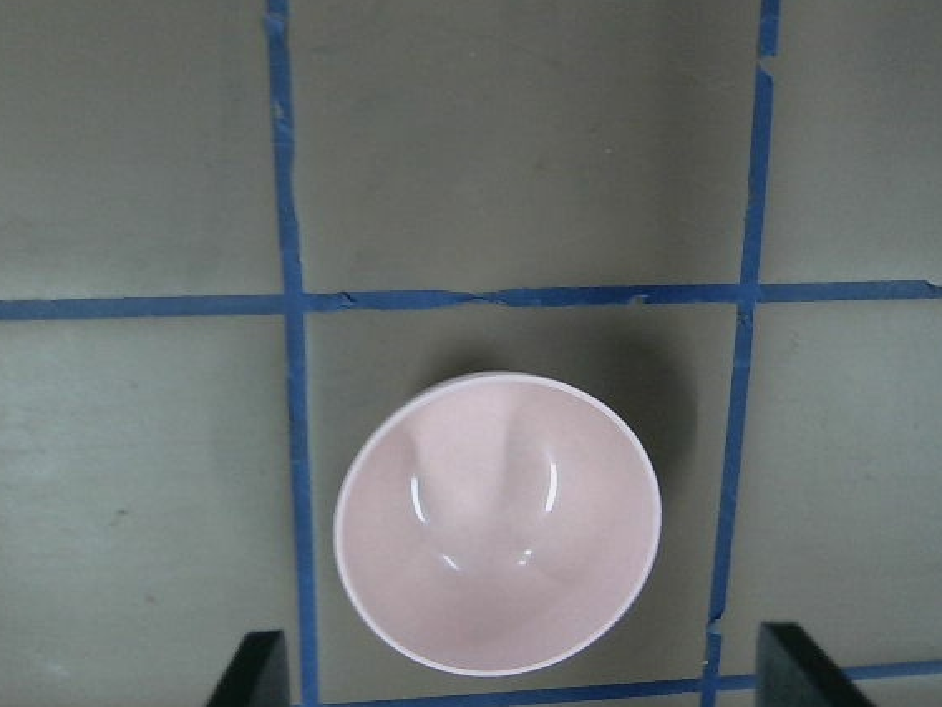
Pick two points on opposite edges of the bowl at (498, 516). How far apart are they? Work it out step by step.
True size ≈ 14.5 cm
Opposite edges: (335, 525), (659, 525)
Size in the image = 659 - 335 = 324 px
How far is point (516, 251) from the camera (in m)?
0.364
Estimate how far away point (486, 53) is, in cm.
33.9
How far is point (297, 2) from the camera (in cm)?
32.6
